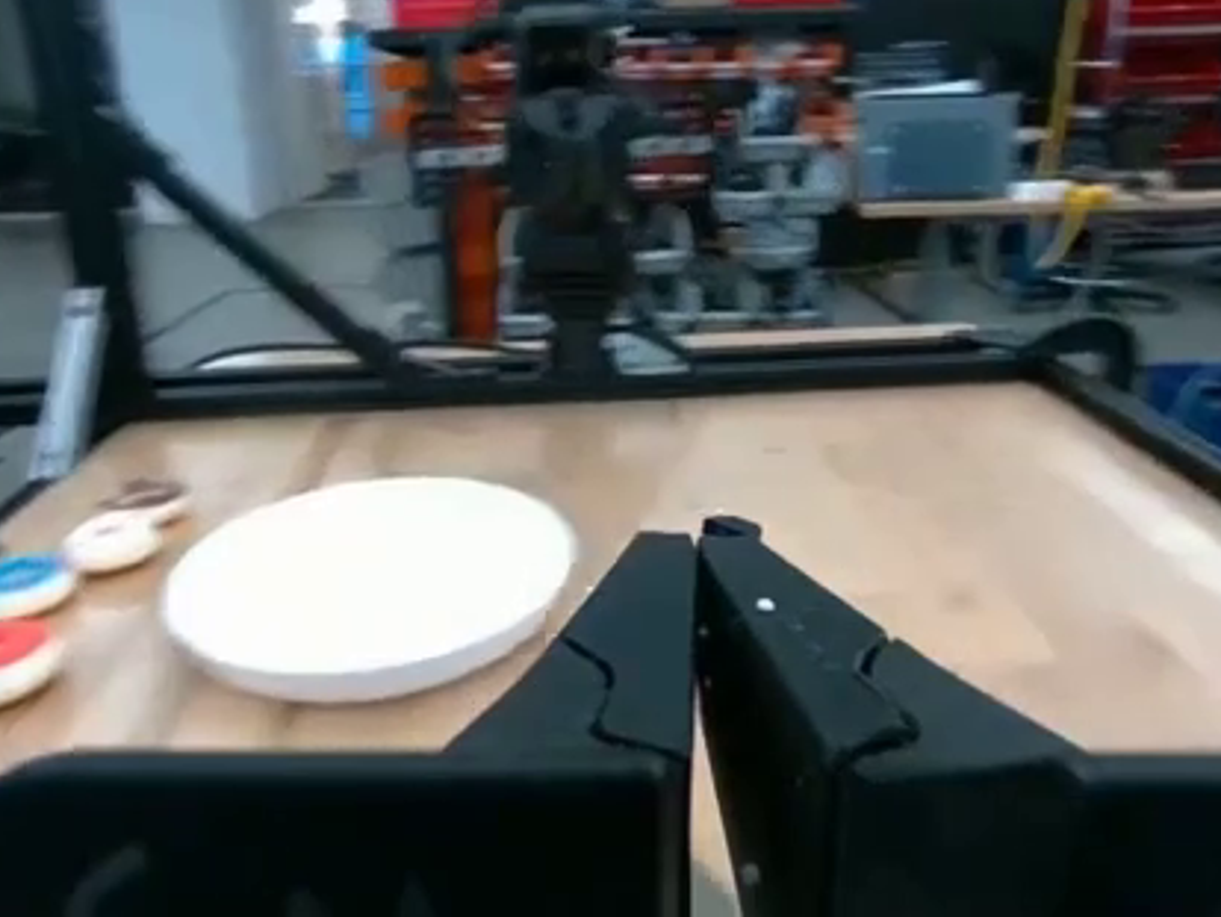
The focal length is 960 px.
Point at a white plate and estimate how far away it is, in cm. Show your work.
Position in the image: (378, 582)
Edge pixels: (166, 589), (561, 589)
Size in pixels = 561 - 166 = 395 px
True size ≈ 18.4 cm
Distance from the camera = focal length · true size / size in pixels = 960 · 18.4 / 395 = 44.7 cm
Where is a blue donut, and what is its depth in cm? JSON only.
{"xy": [13, 576], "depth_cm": 47.3}
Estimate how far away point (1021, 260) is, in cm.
353.3
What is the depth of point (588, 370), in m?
0.739
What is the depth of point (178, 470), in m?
0.634
